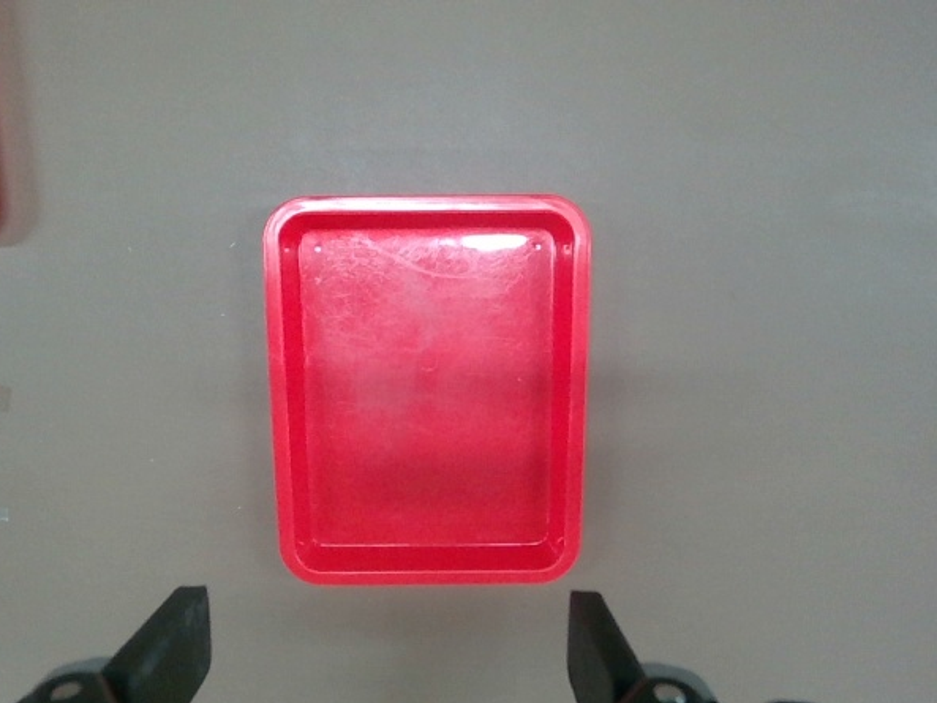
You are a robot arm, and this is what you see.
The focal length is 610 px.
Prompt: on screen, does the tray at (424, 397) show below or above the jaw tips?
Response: above

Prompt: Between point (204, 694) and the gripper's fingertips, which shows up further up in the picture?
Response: the gripper's fingertips

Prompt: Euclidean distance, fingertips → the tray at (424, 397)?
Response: 38.1 centimeters

